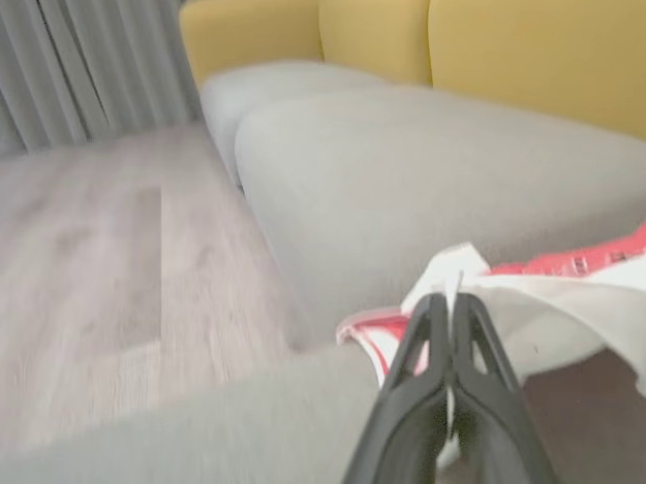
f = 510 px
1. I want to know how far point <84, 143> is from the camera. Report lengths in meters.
3.306 m
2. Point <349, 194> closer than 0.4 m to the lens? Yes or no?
No
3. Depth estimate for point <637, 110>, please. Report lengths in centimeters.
76.9 cm
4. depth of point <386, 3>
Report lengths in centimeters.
169.6 cm
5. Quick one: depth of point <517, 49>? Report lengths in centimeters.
107.9 cm
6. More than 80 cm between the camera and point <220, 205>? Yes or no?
Yes
